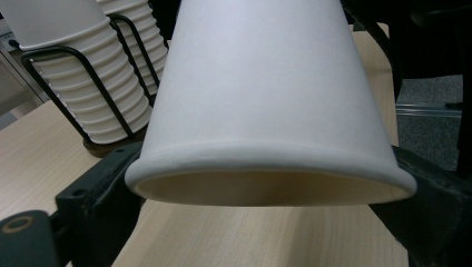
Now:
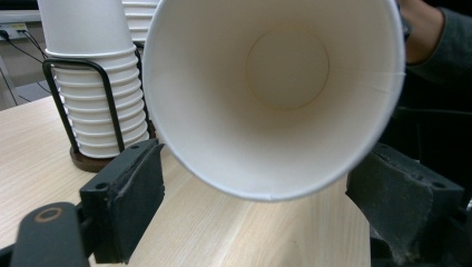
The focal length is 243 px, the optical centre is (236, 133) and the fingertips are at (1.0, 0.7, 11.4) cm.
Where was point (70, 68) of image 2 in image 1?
[48, 58]
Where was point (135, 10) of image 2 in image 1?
out of view
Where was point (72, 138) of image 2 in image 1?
[80, 129]
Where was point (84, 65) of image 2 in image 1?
[58, 51]
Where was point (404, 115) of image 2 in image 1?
[437, 20]
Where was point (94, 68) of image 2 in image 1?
[69, 53]
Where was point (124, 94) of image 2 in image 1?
[111, 73]
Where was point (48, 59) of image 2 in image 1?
[24, 54]
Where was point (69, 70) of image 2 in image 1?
[48, 61]
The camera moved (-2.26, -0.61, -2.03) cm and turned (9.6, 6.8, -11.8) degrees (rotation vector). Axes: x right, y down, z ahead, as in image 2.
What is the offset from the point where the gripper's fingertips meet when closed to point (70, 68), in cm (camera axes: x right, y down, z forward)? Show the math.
Same point in image 1: (48, 58)
Lens distortion: small
With the camera's turn undone = (48, 58) rotated by (-9.6, -6.8, 11.8) degrees = (26, 54)
Shift in x = 26 - 70 = -44 px
Pixels from centre = 26 - 236 = -210 px
Depth = (focal length * move right - pixels from centre * move ahead) / shift = (243 * (-2.26) - (-210) * (-2.03)) / (-44) = (-549.18 - 426.3) / (-44) = -975.48 / (-44) = 22.2 cm
Right of the camera: about -15.4 cm
Down from the camera: about -6.1 cm
Offset = (right, down, depth) - fingertips = (-15.4, -6.1, 22.2) - (1.0, 0.7, 11.4) = (-16.4, -6.8, 10.8) cm
Between the fingers? no
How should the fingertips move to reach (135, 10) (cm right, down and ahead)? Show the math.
Same point in image 1: out of view, so can't triangulate
Depth by eye: about 26.3 cm
Right of the camera: about -11.1 cm
Down from the camera: about -13.5 cm
Offset = (right, down, depth) - fingertips = (-11.1, -13.5, 26.3) - (1.0, 0.7, 11.4) = (-12.1, -14.2, 14.9) cm
Between the fingers? no
